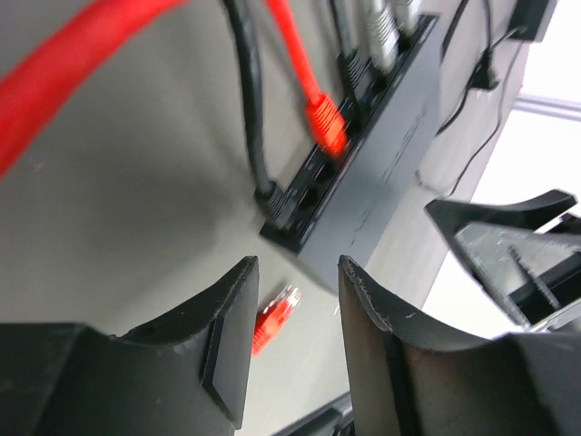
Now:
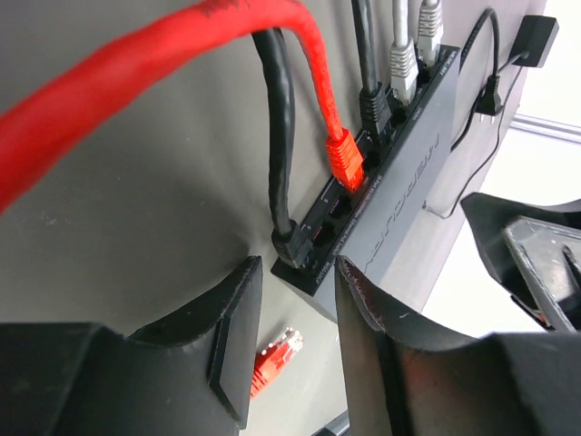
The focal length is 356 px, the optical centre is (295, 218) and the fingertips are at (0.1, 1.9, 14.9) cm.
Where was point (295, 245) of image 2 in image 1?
[277, 204]
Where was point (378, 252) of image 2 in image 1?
[367, 219]
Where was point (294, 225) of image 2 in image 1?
[275, 185]
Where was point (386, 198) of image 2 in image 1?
[370, 164]
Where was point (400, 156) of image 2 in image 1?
[382, 122]
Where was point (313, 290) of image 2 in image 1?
[298, 248]
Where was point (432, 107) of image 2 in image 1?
[413, 75]
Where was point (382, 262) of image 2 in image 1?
[373, 231]
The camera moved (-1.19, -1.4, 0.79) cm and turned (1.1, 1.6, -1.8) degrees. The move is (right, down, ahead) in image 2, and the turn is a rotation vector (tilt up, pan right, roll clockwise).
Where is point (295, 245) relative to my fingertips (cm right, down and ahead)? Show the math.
Same point in image 1: (277, 204)
Lens distortion: small
With the camera's turn undone = (277, 204) rotated by (-1.1, -1.6, 1.8) degrees = (267, 210)
Shift in y = 210 - 245 = -35 px
Pixels from centre = 210 - 218 = -8 px
Depth = (focal length * move down - pixels from centre * move ahead) / shift = (356 * (-1.4) - (-8) * 0.79) / (-35) = (-498.4 - (-6.32)) / (-35) = -492.08 / (-35) = 14.1 cm
Right of the camera = (x - centre x) * depth / focal length = (295 - 295) * 14.1 / 356 = 0.0 cm
Down from the camera = (y - centre y) * depth / focal length = (245 - 218) * 14.1 / 356 = 1.1 cm
Offset = (right, down, depth) - fingertips = (0.0, 1.1, 14.1) - (0.1, 1.9, 14.9) = (-0.1, -0.8, -0.8) cm
Between the fingers? maybe
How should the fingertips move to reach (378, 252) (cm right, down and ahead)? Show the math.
Same point in image 1: (367, 219)
Lens distortion: small
With the camera's turn undone = (367, 219) rotated by (-1.1, -1.6, 1.8) degrees = (357, 228)
Shift in y = 228 - 252 = -24 px
Pixels from centre = 228 - 218 = 10 px
Depth = (focal length * move down - pixels from centre * move ahead) / shift = (356 * (-1.4) - 10 * 0.79) / (-24) = (-498.4 - 7.9) / (-24) = -506.3 / (-24) = 21.1 cm
Right of the camera = (x - centre x) * depth / focal length = (378 - 295) * 21.1 / 356 = 4.9 cm
Down from the camera = (y - centre y) * depth / focal length = (252 - 218) * 21.1 / 356 = 2.0 cm
Offset = (right, down, depth) - fingertips = (4.9, 2.0, 21.1) - (0.1, 1.9, 14.9) = (4.8, 0.1, 6.2) cm
Between the fingers? no
